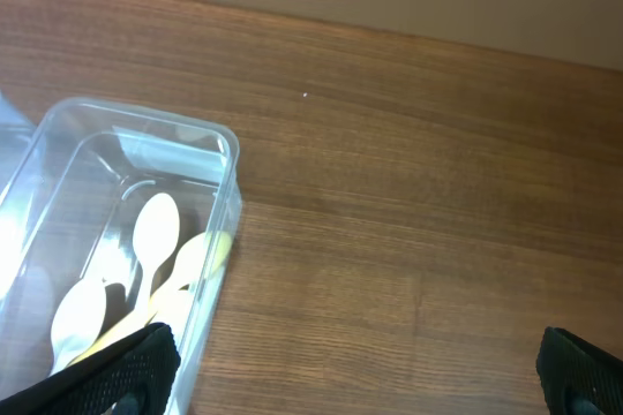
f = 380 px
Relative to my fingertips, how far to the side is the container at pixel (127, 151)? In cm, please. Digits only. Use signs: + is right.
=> -19.4
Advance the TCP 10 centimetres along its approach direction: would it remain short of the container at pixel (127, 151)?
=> yes
